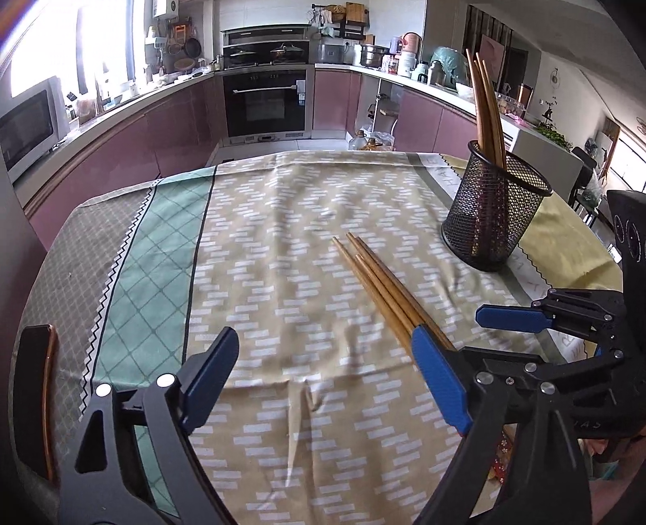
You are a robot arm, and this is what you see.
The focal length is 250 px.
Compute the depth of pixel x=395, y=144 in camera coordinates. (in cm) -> 136.0 centimeters.
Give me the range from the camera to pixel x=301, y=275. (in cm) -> 18.8 centimeters.
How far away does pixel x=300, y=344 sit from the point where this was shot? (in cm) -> 14.9 centimeters.
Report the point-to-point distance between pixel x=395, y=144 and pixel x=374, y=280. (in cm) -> 143.5 centimeters.
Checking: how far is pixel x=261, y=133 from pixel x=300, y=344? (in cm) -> 245.0 centimeters.
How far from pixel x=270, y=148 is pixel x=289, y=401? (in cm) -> 231.4 centimeters.
